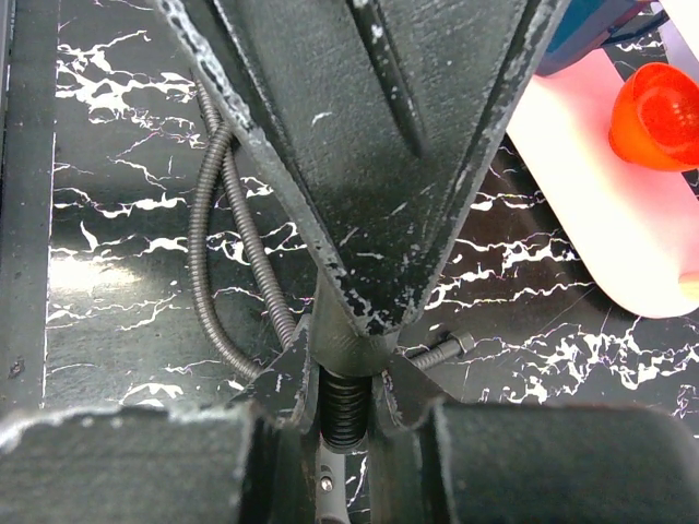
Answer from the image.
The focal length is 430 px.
- farther from camera (the surface at 376,105 vs the surface at 596,109): The surface at 596,109
- distance from camera to the surface at 421,278: 7.8 centimeters
- the surface at 272,132 depth from viewpoint: 6.5 centimeters
